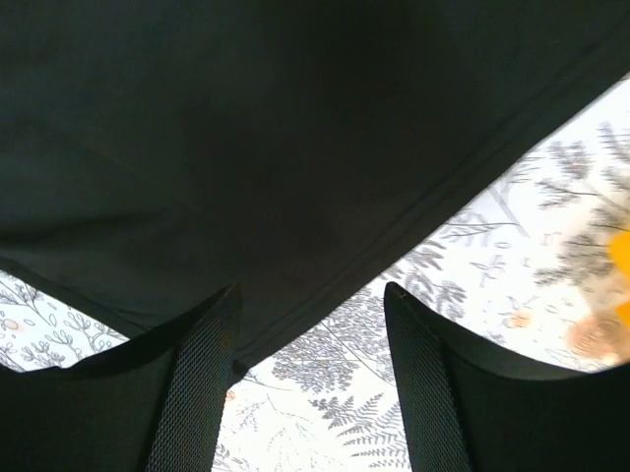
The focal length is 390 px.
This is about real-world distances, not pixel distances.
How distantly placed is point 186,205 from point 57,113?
0.223ft

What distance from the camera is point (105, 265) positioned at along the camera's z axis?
0.712 ft

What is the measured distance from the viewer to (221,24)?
0.482ft

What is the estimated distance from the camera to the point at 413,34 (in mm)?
145

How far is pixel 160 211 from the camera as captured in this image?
196 mm

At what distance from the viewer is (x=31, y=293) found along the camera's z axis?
0.23 metres

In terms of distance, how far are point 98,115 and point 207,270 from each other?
0.303 ft

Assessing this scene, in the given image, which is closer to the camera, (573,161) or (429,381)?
(429,381)

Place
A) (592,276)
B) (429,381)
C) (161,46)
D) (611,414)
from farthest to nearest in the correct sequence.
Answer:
(592,276) → (161,46) → (429,381) → (611,414)

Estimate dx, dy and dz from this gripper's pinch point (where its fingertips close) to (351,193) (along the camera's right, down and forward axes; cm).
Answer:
(1.9, -4.1, 3.4)

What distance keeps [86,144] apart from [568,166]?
22.0cm

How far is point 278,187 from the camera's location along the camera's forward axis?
184 mm

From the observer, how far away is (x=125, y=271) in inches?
8.61

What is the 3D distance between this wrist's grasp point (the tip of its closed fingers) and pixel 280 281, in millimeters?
70

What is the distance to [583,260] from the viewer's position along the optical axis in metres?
0.20

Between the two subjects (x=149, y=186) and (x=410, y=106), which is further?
(x=149, y=186)

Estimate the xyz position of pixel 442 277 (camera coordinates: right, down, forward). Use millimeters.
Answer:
(69, 20, 209)

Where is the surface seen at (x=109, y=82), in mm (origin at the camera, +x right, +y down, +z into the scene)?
(-87, -67, 162)

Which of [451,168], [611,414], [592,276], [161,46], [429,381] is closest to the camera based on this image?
[611,414]

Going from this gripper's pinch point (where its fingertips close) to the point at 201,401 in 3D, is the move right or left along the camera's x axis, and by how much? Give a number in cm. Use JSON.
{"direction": "left", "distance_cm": 2.7}

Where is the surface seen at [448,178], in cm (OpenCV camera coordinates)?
(6.1, -2.8, 17.7)

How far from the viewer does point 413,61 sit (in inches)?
5.90

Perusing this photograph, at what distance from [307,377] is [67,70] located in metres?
0.22

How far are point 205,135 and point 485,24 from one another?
12.1cm

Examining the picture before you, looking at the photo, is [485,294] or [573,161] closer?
[573,161]

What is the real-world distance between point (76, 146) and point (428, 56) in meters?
0.16

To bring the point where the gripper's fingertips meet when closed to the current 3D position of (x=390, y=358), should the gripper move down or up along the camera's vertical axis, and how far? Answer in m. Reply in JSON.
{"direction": "down", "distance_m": 0.057}
